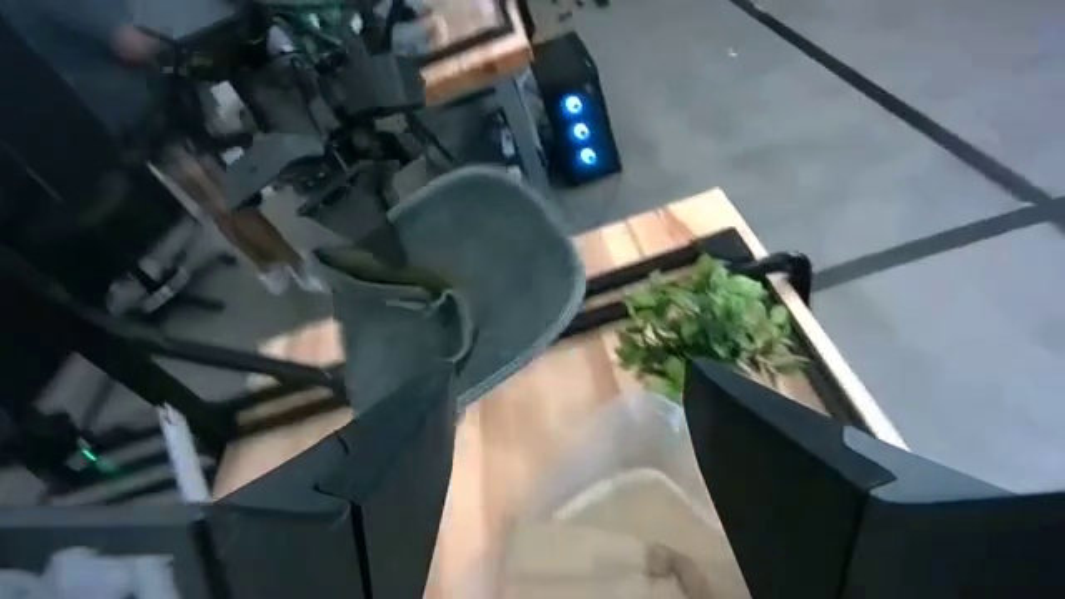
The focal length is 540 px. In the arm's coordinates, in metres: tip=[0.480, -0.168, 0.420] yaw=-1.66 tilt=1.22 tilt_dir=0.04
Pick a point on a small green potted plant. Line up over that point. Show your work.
Small green potted plant: pixel (708, 325)
Spot straight below the gripper: below the picture
Gap right in the picture ≈ 0.056 m
Gap up in the picture ≈ 0.265 m
Picture right, in the arm's axes = (cos(yaw), sin(yaw)) = (cos(-1.66), sin(-1.66)) = (-0.089, -0.996)
Picture up, in the arm's axes = (-sin(yaw), cos(yaw)) = (0.996, -0.089)
Move = gap right × picture right + gap up × picture up = 0.056 × (-0.089, -0.996) + 0.265 × (0.996, -0.089) = (0.259, -0.079) m
Target = tip + move = (0.480, -0.168) + (0.259, -0.079) = (0.739, -0.247) m
Length of the move = √(0.259² + (-0.079)²) = 0.271 m
Lined up before moving (within 0.02 m)? 0.271 ≥ 0.02, so no
